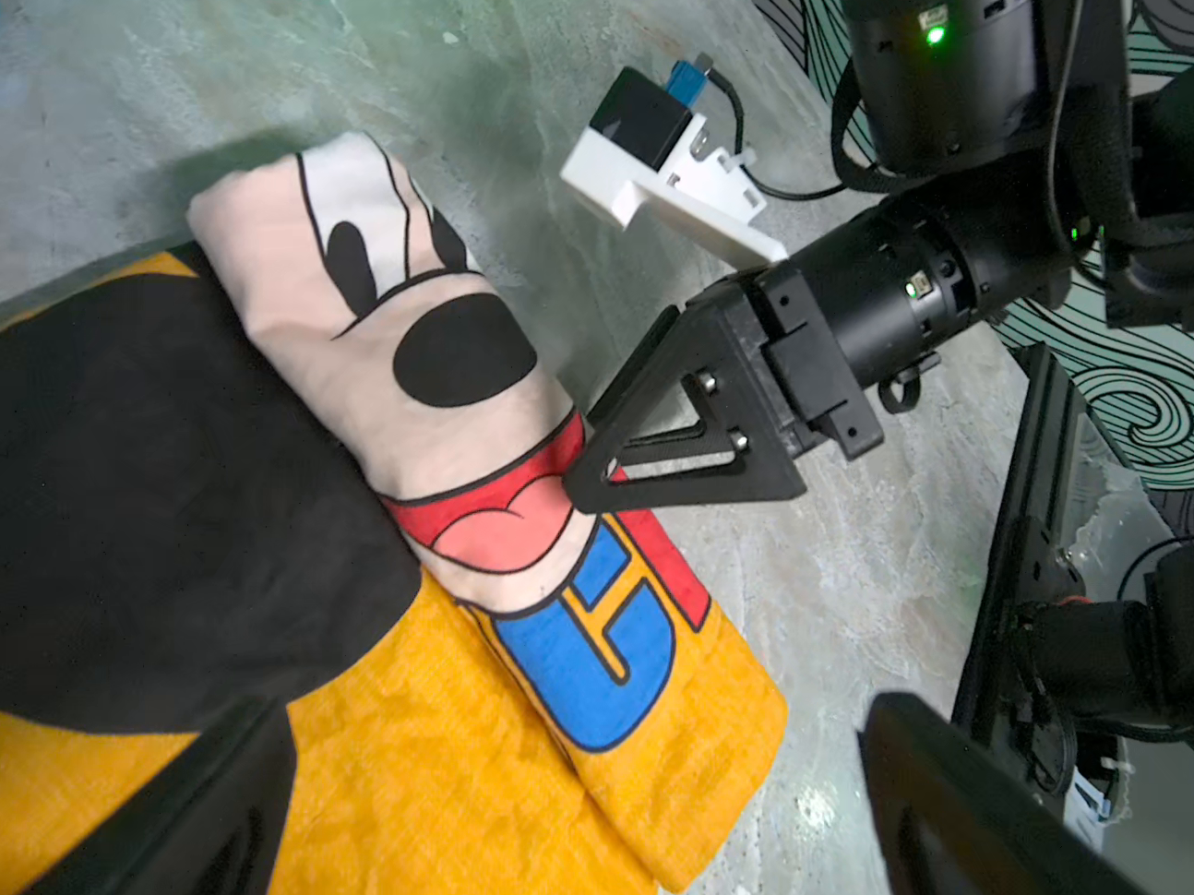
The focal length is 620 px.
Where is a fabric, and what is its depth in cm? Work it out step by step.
Position in the image: (369, 310)
Endpoints: (264, 167), (741, 807)
Size in the image = sqrt((741 - 264)^2 + (807 - 167)^2) = 798 px
Physical size: about 28.8 cm
Distance from the camera = focal length * physical size / size in the image = 620 * 28.8 / 798 = 22.4 cm
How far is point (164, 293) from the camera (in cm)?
21.4
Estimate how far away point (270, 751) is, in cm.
8.9
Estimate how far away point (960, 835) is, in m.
0.072
